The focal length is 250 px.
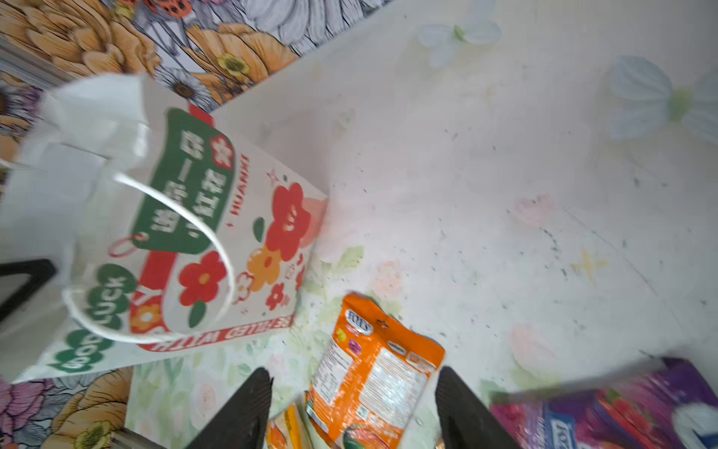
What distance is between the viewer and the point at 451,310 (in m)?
0.284

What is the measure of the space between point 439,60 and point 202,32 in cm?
45.4

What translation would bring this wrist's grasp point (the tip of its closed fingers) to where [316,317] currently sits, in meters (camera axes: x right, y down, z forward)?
(-0.050, 0.059, 0.277)

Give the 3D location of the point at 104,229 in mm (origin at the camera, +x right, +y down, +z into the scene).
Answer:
(-148, -5, 150)

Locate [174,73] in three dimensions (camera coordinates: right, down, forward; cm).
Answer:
(-40.4, -35.1, 57.3)

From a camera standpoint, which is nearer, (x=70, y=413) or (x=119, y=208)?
(x=119, y=208)

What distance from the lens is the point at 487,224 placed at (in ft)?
0.926

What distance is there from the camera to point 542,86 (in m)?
0.282

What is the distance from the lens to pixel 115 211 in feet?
0.503

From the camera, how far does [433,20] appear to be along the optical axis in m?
0.369

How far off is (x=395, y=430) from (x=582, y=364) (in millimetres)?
188

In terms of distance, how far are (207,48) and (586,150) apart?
2.156 ft

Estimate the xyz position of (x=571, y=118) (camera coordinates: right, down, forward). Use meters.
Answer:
(0.230, -0.117, 0.263)

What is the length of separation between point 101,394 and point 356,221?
2.339 feet

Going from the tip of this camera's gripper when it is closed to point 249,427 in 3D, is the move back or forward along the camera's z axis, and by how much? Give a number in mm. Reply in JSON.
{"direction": "back", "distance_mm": 21}

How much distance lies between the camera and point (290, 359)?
380mm

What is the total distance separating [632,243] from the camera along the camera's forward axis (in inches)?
8.78

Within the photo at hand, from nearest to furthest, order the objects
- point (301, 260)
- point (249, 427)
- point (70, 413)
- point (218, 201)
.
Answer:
1. point (249, 427)
2. point (218, 201)
3. point (301, 260)
4. point (70, 413)

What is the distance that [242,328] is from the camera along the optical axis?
11.29 inches

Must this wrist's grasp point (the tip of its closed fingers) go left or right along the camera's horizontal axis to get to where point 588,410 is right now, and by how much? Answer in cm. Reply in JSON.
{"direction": "right", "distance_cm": 19.1}

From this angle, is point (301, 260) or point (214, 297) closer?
point (214, 297)

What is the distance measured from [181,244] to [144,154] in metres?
0.066

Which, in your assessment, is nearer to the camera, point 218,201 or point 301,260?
point 218,201

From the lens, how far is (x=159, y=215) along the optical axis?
17.5cm

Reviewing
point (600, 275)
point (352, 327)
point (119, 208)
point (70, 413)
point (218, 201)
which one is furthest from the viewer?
point (70, 413)

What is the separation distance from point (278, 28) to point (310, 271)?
0.439 meters

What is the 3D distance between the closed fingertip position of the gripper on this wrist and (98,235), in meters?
0.167
